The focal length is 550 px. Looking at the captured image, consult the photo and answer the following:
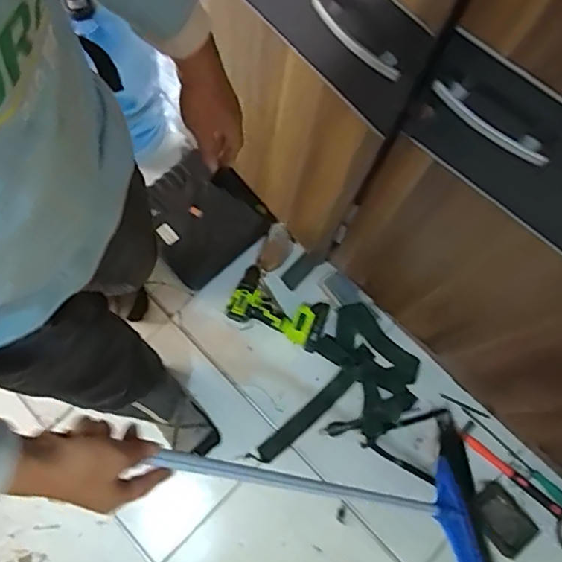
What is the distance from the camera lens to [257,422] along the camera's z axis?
4.330 ft

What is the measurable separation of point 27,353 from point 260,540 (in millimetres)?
869

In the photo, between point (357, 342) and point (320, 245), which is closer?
point (320, 245)

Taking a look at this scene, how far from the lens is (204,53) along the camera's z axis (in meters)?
0.565

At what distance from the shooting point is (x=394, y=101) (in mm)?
722

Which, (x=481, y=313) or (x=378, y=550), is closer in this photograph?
(x=481, y=313)

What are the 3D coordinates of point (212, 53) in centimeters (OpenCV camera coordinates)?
(-7.5, -24.4, 57.1)

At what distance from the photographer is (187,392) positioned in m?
1.308

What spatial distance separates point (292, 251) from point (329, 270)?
0.107 metres

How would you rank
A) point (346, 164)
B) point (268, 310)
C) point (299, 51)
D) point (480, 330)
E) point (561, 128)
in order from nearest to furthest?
point (561, 128) < point (299, 51) < point (346, 164) < point (480, 330) < point (268, 310)

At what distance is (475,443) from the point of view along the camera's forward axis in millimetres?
1352

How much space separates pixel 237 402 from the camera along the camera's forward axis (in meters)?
1.327

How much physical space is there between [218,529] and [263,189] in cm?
77.5

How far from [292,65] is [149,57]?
1.779 feet

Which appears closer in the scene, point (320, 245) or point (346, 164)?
point (346, 164)

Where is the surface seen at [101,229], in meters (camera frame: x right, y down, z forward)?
(-0.185, -0.053, 0.543)

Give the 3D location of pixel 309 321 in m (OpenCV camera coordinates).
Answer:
(0.061, 0.093, 1.335)

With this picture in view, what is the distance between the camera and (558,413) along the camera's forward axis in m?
1.075

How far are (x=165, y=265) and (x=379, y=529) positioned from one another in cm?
77.4

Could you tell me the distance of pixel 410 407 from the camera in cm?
134.7

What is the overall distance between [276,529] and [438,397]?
0.482 m

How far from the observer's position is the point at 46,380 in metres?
0.674

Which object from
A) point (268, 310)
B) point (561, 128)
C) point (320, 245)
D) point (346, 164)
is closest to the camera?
point (561, 128)
